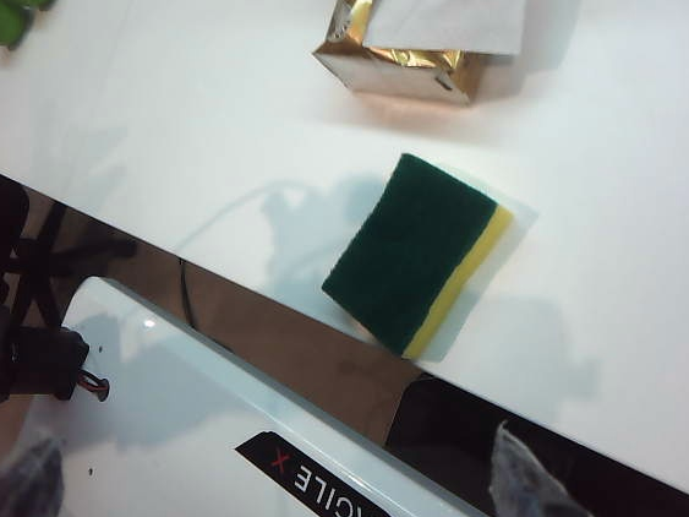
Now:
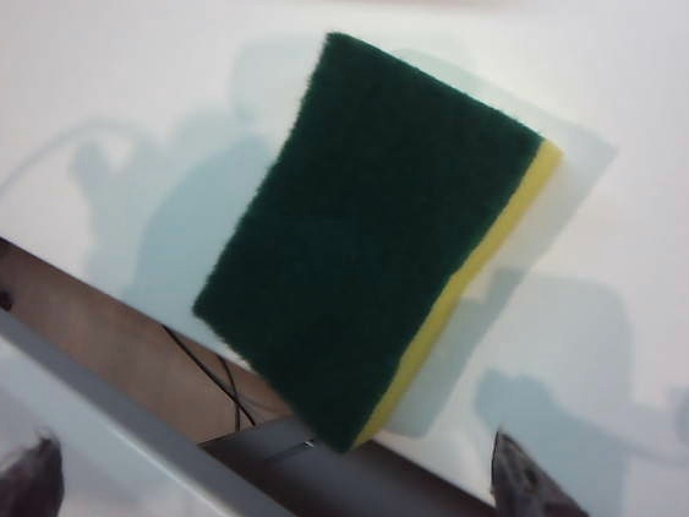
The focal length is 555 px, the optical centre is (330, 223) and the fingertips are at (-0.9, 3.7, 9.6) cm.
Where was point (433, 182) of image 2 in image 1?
[448, 222]
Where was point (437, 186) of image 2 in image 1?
[450, 224]
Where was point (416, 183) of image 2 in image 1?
[440, 223]
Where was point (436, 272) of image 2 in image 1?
[449, 263]
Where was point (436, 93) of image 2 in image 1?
[451, 182]
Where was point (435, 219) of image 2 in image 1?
[448, 239]
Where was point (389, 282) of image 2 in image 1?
[426, 269]
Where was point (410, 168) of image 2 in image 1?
[437, 216]
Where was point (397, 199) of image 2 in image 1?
[431, 230]
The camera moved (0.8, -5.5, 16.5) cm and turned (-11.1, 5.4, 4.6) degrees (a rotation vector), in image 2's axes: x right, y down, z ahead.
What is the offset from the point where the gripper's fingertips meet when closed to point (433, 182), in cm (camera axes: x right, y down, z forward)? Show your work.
In image 1: (448, 222)
Lens distortion: small
Corrected for the turn = (448, 222) rotated by (11.1, -5.4, -4.6) degrees = (391, 106)
Disparity in y = 106 - 182 = -76 px
Pixels from centre = 106 - 223 = -117 px
Depth = (focal length × move down - pixels from centre × move ahead) / disparity = (555 × (-5.5) - (-117) × 16.5) / (-76) = (-3052.5 - (-1930.5)) / (-76) = -1122 / (-76) = 14.8 cm
Right of the camera = (x - centre x) × depth / focal length = (433 - 330) × 14.8 / 555 = 2.7 cm
Down from the camera = (y - centre y) × depth / focal length = (182 - 223) × 14.8 / 555 = -1.1 cm
From the fingertips = (right, down, depth) - fingertips = (2.7, -1.1, 14.8) - (-0.9, 3.7, 9.6) = (3.6, -4.8, 5.2) cm
If I closed now, would that point be between the fingertips? no
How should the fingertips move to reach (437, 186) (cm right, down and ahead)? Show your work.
In image 1: (450, 224)
Lens distortion: small
Corrected for the turn = (450, 224) rotated by (11.1, -5.4, -4.6) degrees = (393, 108)
Disparity in y = 108 - 186 = -78 px
Pixels from centre = 108 - 223 = -115 px
Depth = (focal length × move down - pixels from centre × move ahead) / disparity = (555 × (-5.5) - (-115) × 16.5) / (-78) = (-3052.5 - (-1897.5)) / (-78) = -1155 / (-78) = 14.8 cm
Right of the camera = (x - centre x) × depth / focal length = (437 - 330) × 14.8 / 555 = 2.9 cm
Down from the camera = (y - centre y) × depth / focal length = (186 - 223) × 14.8 / 555 = -1.0 cm
From the fingertips = (right, down, depth) - fingertips = (2.9, -1.0, 14.8) - (-0.9, 3.7, 9.6) = (3.8, -4.7, 5.2) cm
If I closed now, would that point be between the fingertips? no
